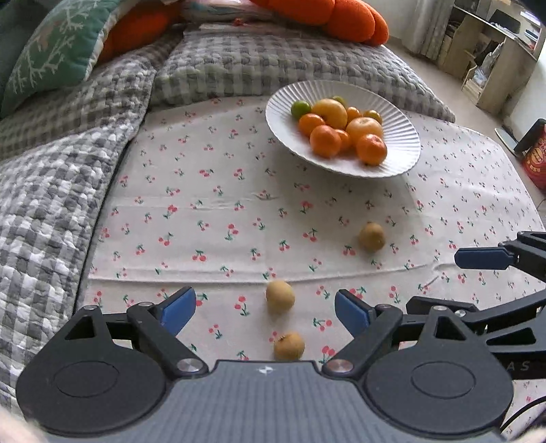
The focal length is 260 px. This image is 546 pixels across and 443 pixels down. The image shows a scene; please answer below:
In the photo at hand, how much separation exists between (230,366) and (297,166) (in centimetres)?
27.8

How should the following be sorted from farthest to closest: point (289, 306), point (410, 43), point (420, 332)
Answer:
point (410, 43) → point (289, 306) → point (420, 332)

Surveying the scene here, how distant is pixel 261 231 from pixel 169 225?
0.101m

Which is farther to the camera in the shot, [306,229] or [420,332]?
[306,229]

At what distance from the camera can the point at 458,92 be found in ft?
4.332

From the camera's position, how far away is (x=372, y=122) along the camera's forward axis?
11.15 inches

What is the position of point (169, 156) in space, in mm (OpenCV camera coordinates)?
(-129, -103, 315)

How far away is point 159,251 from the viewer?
248mm

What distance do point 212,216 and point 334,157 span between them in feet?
0.517

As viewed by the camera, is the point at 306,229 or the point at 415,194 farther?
the point at 415,194

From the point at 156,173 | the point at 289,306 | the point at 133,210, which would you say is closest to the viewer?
the point at 289,306

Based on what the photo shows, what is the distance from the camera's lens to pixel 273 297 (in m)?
0.211

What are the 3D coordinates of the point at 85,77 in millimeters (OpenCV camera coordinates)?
(-308, -267, 289)

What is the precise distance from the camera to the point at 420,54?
156.3 cm

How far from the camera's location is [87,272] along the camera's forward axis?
22.9cm

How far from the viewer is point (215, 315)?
0.717 ft

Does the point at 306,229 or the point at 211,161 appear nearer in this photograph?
the point at 306,229

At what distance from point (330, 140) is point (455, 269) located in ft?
0.710

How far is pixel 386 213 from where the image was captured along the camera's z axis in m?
0.276

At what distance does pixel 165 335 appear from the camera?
0.242ft

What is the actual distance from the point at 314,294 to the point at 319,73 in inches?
13.98

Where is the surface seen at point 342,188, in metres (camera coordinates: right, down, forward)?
(0.093, -0.053, 0.293)

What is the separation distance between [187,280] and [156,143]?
21.4 centimetres
